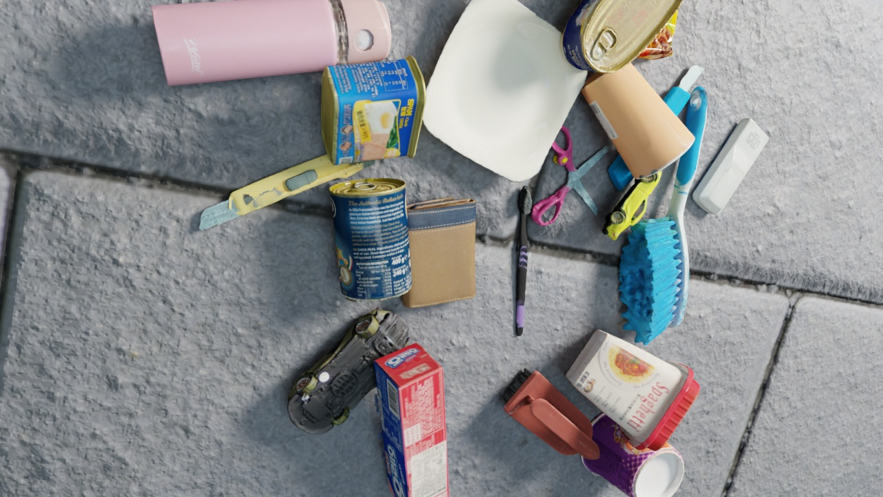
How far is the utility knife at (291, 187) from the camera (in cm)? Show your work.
Edge pixels: (198, 226), (373, 162)
True size across the line of sight ≈ 18.4 cm
Size in pixels = sqrt((373 - 198)^2 + (226 - 162)^2) = 186 px
Focal length ≈ 630 px
Distance = focal length * true size / size in pixels = 630 * 18.4 / 186 = 62.3 cm
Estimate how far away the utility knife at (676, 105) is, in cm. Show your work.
Edge pixels: (698, 66), (612, 184)
True size across the line of sight ≈ 17.7 cm
Size in pixels = sqrt((698 - 612)^2 + (184 - 66)^2) = 146 px
Distance = focal length * true size / size in pixels = 630 * 17.7 / 146 = 76.4 cm
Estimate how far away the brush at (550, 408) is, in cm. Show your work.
Edge pixels: (511, 379), (597, 458)
True size across the line of sight ≈ 14.7 cm
Size in pixels = sqrt((597 - 511)^2 + (458 - 379)^2) = 117 px
Distance = focal length * true size / size in pixels = 630 * 14.7 / 117 = 79.2 cm
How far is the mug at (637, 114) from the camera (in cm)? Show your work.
Edge pixels: (603, 73), (664, 169)
True size across the line of sight ≈ 12.7 cm
Size in pixels = sqrt((664 - 603)^2 + (169 - 73)^2) = 114 px
Distance = focal length * true size / size in pixels = 630 * 12.7 / 114 = 70.2 cm
